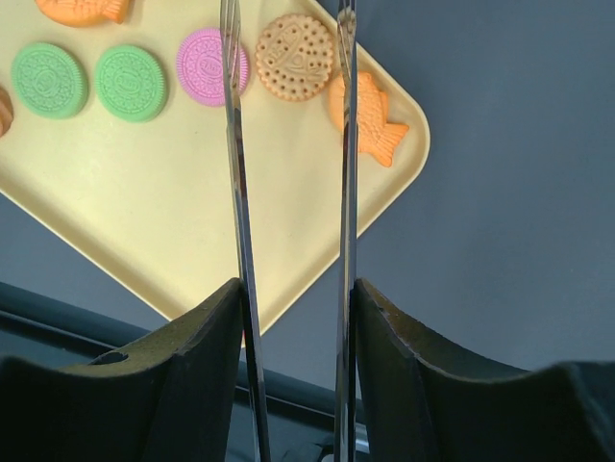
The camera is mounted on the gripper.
<question>Which direction in the camera image, left or right, would you advise sending the gripper so it ends up nearer the orange fish at (381, 137)?
[A] right [B] left</question>
<answer>A</answer>
<question>If this image loads line by line from the bottom up, which of the tan round patterned cookie at (295, 43) or the orange fish at (381, 137) appears on screen first?
[A] the tan round patterned cookie [B] the orange fish</question>
<answer>B</answer>
